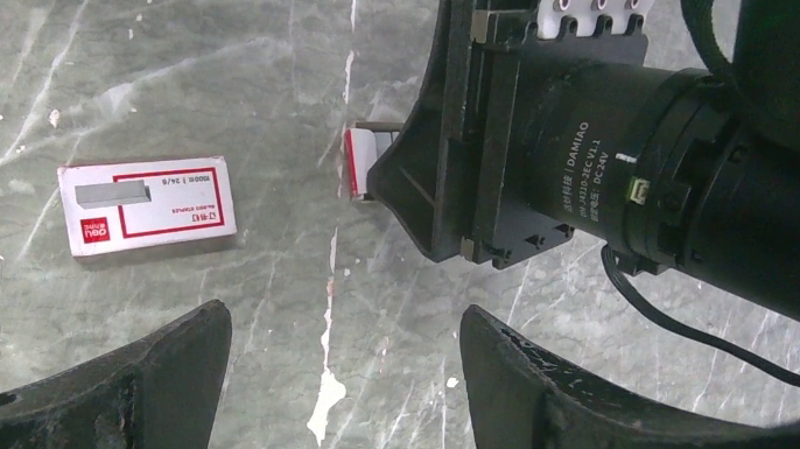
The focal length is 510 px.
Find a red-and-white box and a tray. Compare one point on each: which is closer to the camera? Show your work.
Red-and-white box: at (147, 204), depth ~ 21.6 cm
Tray: at (357, 165), depth ~ 26.3 cm
Depths: 21.6 < 26.3
Closer: red-and-white box
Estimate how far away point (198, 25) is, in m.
0.24
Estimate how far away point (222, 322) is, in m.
0.14
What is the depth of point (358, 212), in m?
0.28
